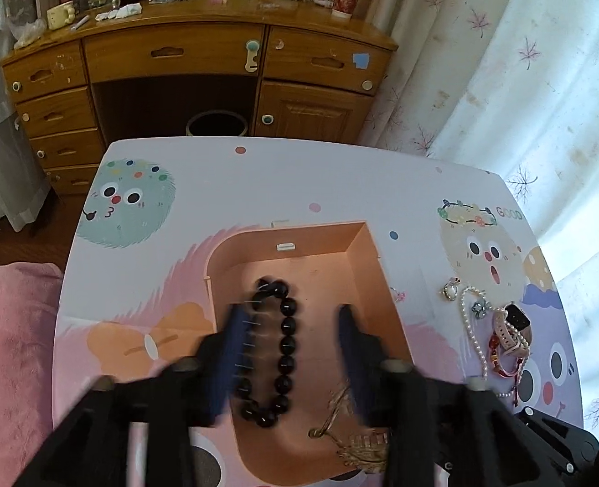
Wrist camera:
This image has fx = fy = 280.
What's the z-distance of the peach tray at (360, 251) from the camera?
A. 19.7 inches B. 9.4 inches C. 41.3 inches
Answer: B
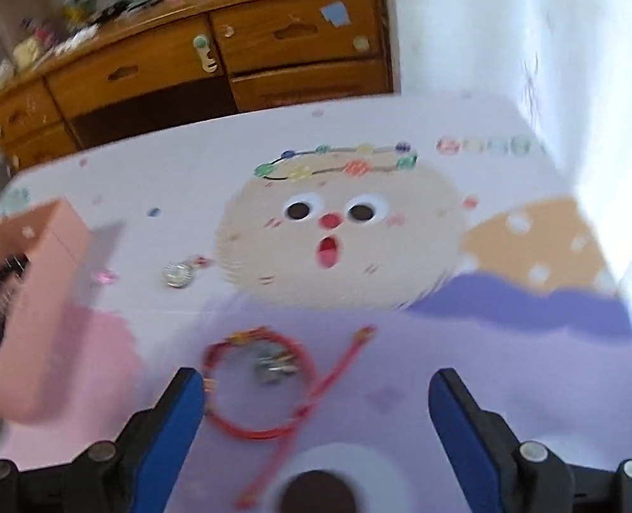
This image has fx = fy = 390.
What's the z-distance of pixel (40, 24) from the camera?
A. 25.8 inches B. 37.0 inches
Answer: B
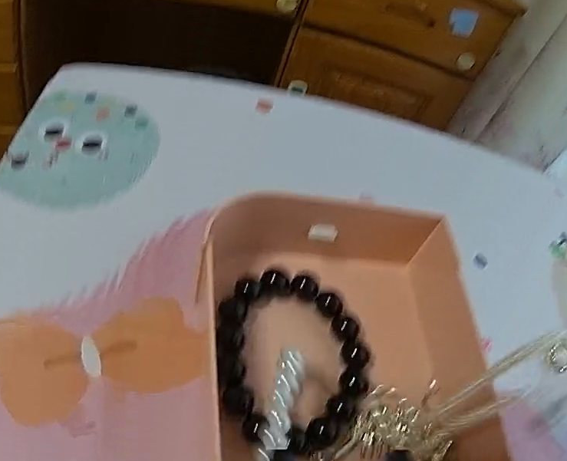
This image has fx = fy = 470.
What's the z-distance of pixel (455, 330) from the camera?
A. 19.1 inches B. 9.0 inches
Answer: B
